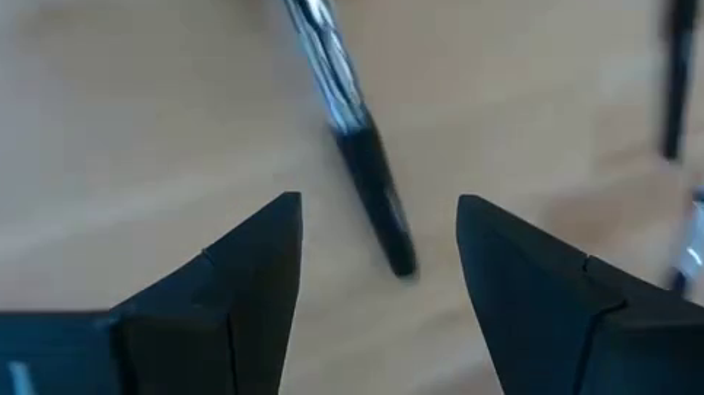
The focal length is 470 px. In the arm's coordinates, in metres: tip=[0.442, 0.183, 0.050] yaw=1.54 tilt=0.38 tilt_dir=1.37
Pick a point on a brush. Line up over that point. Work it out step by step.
Brush: pixel (330, 76)
Where the gripper would land: (345, 169)
Offset right in the image ≈ -0.004 m
Offset up in the image ≈ 0.028 m
Image right, in the arm's axes = (cos(yaw), sin(yaw)) = (cos(1.54), sin(1.54)) = (0.031, 1.000)
Image up, in the arm's axes = (-sin(yaw), cos(yaw)) = (-1.000, 0.031)
Move = offset right * image right + offset up * image up = -0.004 * (0.031, 1.000) + 0.028 * (-1.000, 0.031) = (-0.028, -0.003) m
Target = tip + move = (0.442, 0.183) + (-0.028, -0.003) = (0.414, 0.180) m
Distance to move = sqrt((-0.028)^2 + (-0.003)^2) = 0.028 m
Lined up before the move (within 0.02 m)? 0.028 >= 0.02, so no
